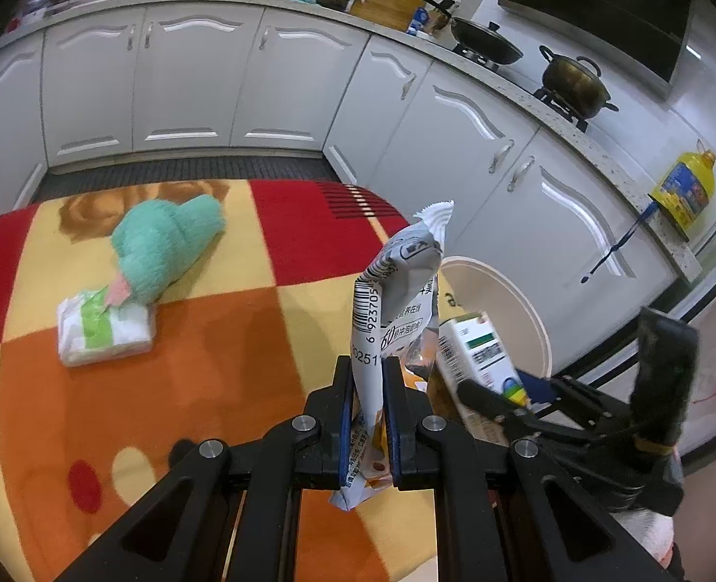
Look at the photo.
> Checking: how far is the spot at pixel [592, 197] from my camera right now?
I'd say 0.457 meters.
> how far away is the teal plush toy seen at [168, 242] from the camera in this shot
Roughly 0.156 meters from the viewpoint.
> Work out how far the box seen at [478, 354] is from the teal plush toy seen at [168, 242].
It's about 0.219 meters.
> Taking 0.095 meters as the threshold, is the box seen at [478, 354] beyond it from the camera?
yes
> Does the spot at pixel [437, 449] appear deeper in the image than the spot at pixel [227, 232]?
no
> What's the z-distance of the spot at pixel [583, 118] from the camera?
About 0.617 meters from the camera.
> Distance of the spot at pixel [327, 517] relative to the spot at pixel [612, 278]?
Somewhere around 0.631 meters.
